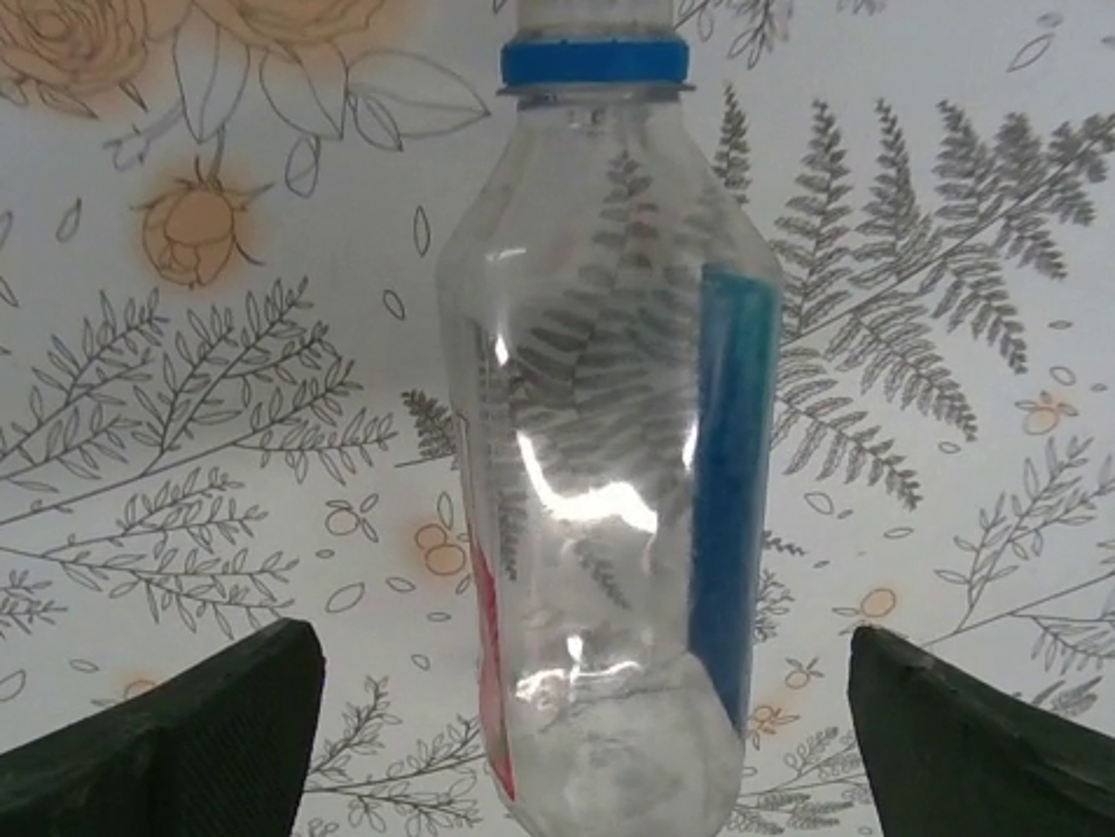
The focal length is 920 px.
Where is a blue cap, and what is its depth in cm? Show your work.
Pixel: (548, 61)
Opposite edges: (501, 64), (688, 58)
Size in the image = √((688 - 501)² + (64 - 58)²) = 187 px
Physical size ≈ 2.8 cm
Depth = focal length × physical size / size in the image = 920 × 2.8 / 187 = 13.8 cm
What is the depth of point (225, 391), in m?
0.186
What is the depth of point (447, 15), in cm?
16.3
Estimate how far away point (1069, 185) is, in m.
0.188
